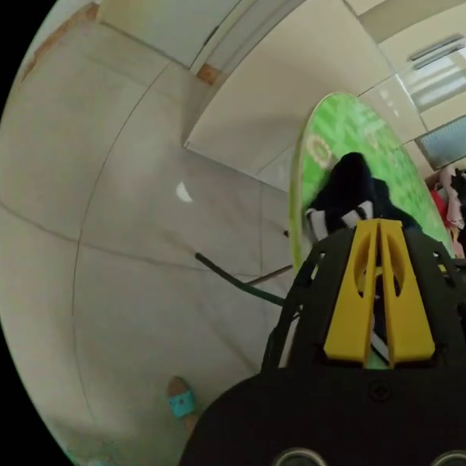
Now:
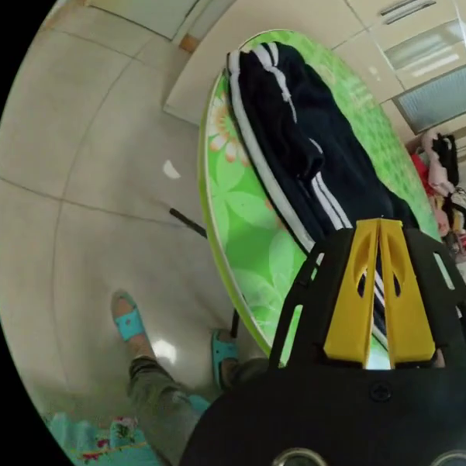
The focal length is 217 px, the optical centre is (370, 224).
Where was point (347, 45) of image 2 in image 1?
[375, 89]
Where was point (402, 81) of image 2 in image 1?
[425, 122]
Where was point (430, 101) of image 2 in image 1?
[450, 140]
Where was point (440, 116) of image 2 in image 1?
[458, 153]
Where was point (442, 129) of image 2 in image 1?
[460, 165]
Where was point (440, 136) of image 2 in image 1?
[457, 171]
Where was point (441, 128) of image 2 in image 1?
[459, 163]
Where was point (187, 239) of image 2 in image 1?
[215, 284]
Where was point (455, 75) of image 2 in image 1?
out of view
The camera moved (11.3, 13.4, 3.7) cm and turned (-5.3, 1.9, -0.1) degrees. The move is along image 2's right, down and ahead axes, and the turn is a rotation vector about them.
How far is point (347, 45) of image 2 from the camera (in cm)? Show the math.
In image 1: (375, 89)
Lens distortion: too large to triangulate
Depth by eye ≈ 88.1 cm
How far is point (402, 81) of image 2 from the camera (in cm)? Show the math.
In image 1: (425, 122)
Lens distortion: too large to triangulate
Depth by eye ≈ 119.1 cm
